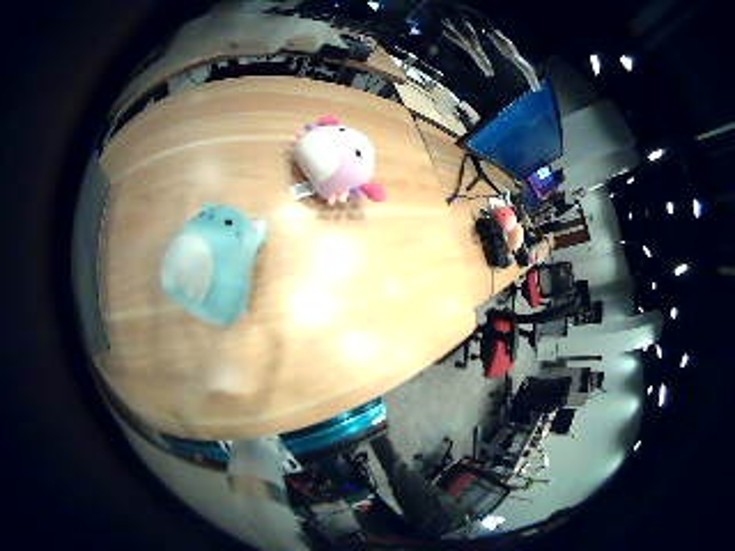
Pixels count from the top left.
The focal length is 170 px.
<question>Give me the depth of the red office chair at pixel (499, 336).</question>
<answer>around 815 mm</answer>
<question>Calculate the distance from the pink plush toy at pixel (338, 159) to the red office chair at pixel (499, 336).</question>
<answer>around 1127 mm</answer>
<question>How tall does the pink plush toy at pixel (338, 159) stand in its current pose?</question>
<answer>around 91 mm</answer>
